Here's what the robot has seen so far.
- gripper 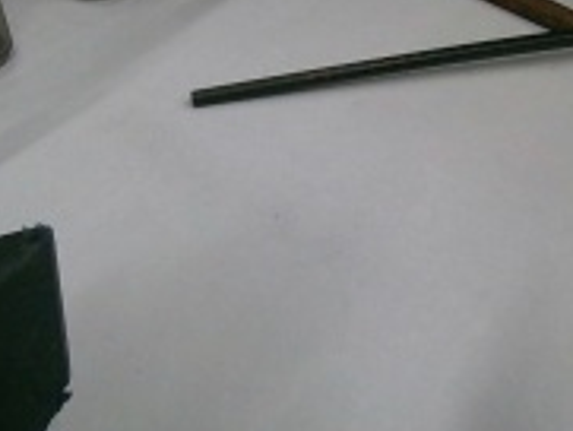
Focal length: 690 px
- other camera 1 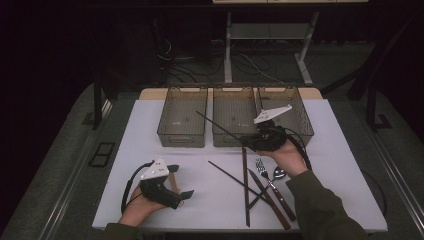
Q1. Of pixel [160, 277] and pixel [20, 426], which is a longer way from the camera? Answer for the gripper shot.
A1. pixel [160, 277]

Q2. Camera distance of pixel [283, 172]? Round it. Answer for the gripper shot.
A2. around 0.19 meters

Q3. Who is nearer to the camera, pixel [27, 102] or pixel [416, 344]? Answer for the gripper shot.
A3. pixel [416, 344]

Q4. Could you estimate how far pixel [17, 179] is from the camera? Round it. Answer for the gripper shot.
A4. around 0.18 meters

